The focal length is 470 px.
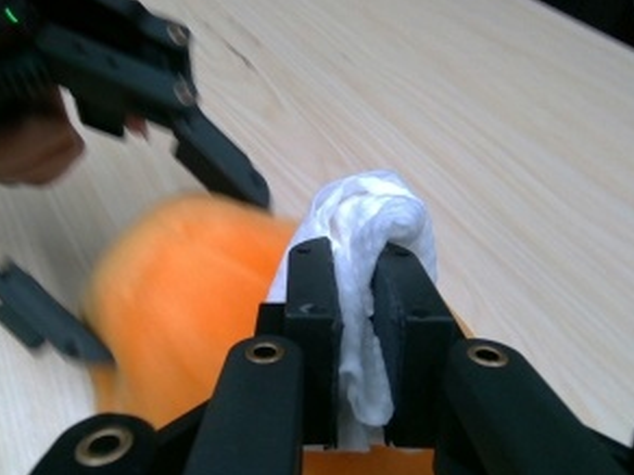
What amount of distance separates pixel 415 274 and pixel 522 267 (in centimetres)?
21.8

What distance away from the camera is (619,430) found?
0.22 metres

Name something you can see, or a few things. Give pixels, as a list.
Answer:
- white wipe (363, 244)

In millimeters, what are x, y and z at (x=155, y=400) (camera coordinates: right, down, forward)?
(-38, 39, 110)

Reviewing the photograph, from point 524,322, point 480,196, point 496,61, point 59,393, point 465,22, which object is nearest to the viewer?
point 59,393

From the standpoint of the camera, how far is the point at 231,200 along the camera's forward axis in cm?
15.6

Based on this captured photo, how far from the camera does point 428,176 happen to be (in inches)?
12.76

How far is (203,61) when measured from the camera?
395 millimetres

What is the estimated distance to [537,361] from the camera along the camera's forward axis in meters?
0.24

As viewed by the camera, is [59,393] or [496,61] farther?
[496,61]

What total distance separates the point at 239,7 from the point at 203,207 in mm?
396

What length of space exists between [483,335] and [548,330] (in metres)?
0.04

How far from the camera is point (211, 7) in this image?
46.0cm

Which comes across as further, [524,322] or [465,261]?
[465,261]

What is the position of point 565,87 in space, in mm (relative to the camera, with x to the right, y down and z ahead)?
(212, -128, 410)

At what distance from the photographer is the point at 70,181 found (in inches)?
11.71

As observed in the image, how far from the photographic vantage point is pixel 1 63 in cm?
13.5

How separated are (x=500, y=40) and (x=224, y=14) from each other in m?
0.27
